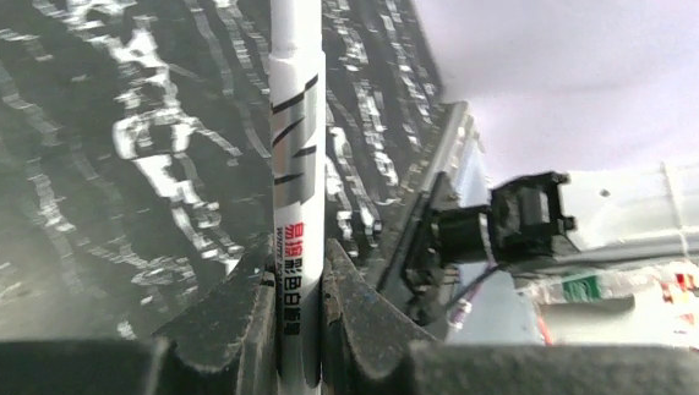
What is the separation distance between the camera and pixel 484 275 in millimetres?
627

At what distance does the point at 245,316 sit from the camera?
87 millimetres

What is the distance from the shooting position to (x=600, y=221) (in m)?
0.493

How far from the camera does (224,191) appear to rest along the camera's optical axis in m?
0.316

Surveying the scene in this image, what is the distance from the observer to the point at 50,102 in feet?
0.734

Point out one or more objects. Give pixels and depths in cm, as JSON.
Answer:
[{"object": "marker", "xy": [298, 127], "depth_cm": 9.4}]

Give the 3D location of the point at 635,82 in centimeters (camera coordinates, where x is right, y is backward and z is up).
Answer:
(37.6, -72.1, 15.2)

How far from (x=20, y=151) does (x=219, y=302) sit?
6.57 inches

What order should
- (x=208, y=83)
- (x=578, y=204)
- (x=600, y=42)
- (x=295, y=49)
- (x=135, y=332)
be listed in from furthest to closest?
(x=600, y=42) → (x=578, y=204) → (x=208, y=83) → (x=135, y=332) → (x=295, y=49)

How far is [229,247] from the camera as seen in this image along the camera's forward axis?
1.026ft

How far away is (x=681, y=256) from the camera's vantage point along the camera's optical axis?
2.621 ft

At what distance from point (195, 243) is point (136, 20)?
127mm

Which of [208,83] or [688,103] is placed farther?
[688,103]

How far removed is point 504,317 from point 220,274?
1.991ft

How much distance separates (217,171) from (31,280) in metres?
0.129

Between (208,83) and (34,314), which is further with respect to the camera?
(208,83)

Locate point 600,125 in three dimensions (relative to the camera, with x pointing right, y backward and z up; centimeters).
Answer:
(35.1, -76.7, 10.2)

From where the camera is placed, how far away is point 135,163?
0.853 ft
